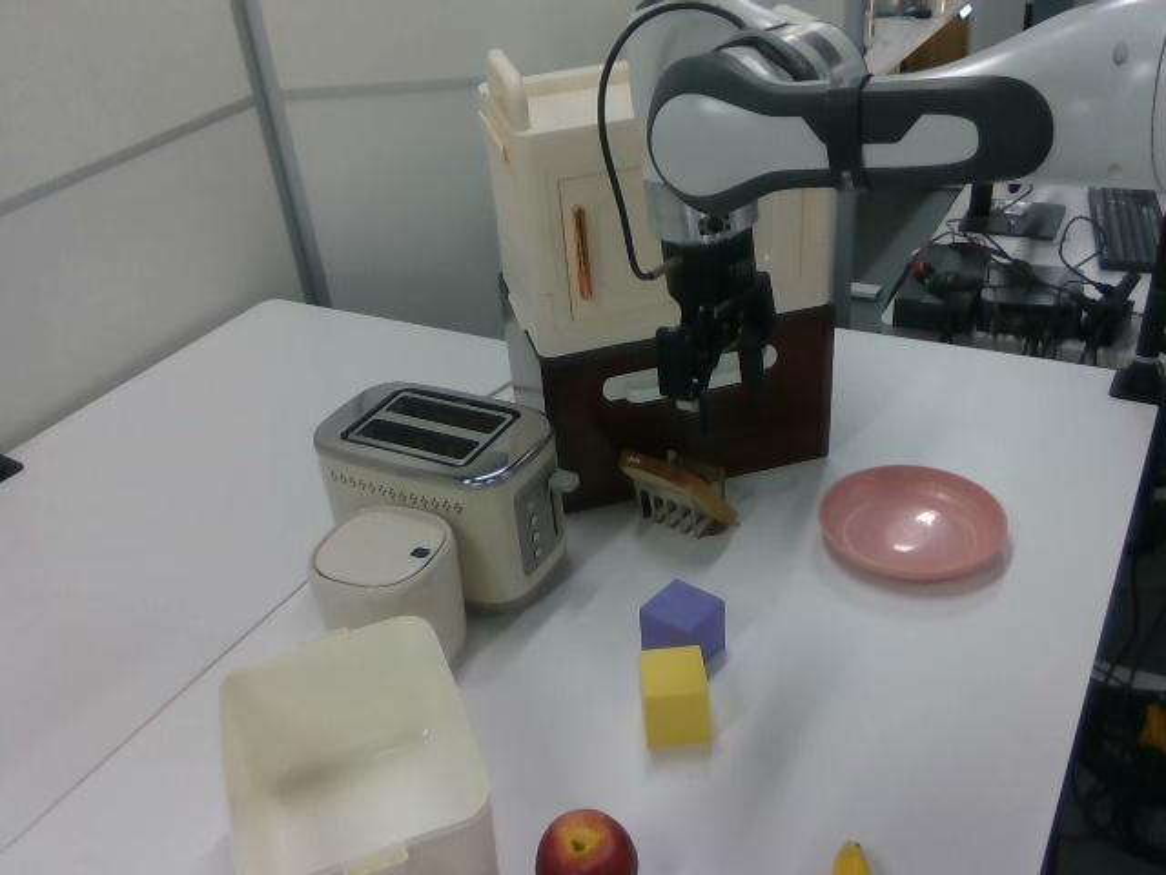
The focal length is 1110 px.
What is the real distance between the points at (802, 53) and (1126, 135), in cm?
22.4
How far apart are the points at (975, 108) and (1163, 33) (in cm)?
10.1
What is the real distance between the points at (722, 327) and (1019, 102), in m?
0.341
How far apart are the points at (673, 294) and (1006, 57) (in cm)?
34.5
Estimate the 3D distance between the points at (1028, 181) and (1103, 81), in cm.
6.7
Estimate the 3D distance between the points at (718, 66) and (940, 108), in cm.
14.6
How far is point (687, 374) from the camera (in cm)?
90.1
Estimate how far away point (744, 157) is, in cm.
70.5
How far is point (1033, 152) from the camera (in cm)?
62.7
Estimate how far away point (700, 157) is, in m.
0.717
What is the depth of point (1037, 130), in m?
0.620
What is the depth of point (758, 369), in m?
0.996
